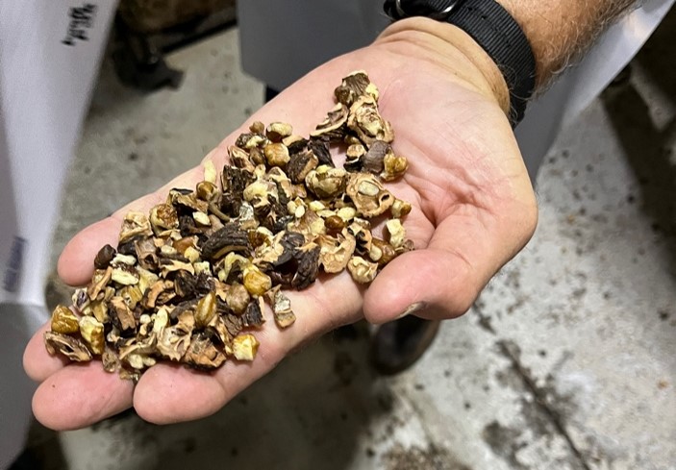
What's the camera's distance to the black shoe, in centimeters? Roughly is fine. 127
